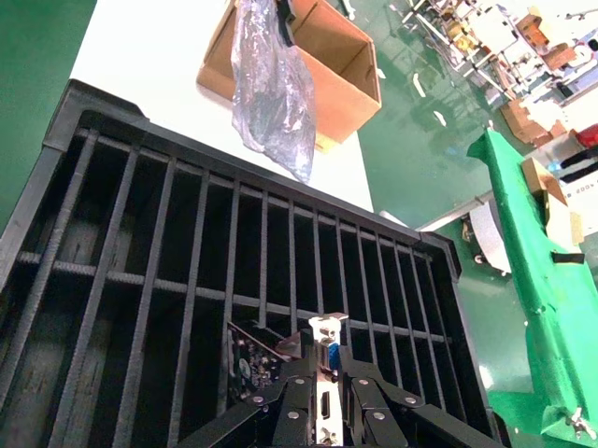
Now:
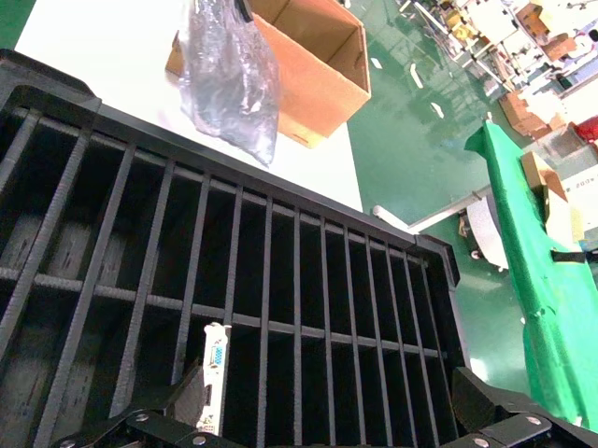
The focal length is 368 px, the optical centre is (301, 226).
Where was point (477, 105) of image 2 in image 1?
[479, 114]
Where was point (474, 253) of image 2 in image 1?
[477, 257]
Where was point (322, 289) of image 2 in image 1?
[341, 278]
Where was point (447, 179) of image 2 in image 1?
[450, 186]
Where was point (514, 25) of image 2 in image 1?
[514, 36]
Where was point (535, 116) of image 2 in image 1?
[537, 123]
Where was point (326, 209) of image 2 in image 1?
[342, 211]
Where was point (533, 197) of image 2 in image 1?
[533, 201]
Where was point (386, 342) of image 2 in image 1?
[397, 328]
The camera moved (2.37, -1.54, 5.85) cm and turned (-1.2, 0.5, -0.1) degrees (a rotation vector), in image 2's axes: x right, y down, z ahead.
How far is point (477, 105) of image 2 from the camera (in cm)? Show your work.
Match in image 1: (479, 114)
Lens distortion: small
Without the rotation = (479, 114) rotated by (1.2, -0.5, 0.1) degrees = (476, 106)
Disparity in x = 476 - 477 = -1 px, too small to triangulate
Depth: about 409.9 cm
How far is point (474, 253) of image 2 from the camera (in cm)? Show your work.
Match in image 1: (477, 257)
Lens distortion: small
Without the rotation = (477, 257) rotated by (1.2, -0.5, 0.1) degrees = (473, 249)
Disparity in y = 249 - 253 = -4 px, too small to triangulate
Depth: about 239.3 cm
